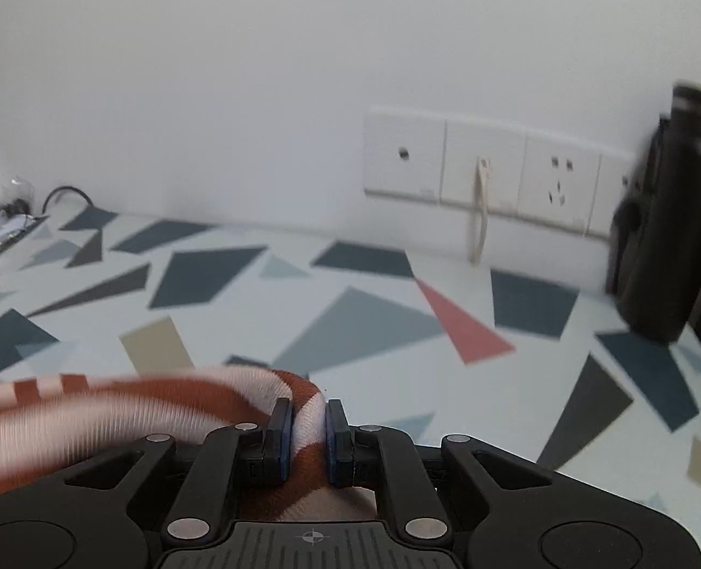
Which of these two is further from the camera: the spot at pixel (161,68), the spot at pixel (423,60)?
The spot at pixel (161,68)

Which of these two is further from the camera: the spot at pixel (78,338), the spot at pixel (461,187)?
The spot at pixel (461,187)

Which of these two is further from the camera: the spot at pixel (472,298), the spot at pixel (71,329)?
The spot at pixel (472,298)

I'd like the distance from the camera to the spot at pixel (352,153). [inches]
17.4 inches

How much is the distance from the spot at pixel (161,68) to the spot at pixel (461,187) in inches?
16.4 inches

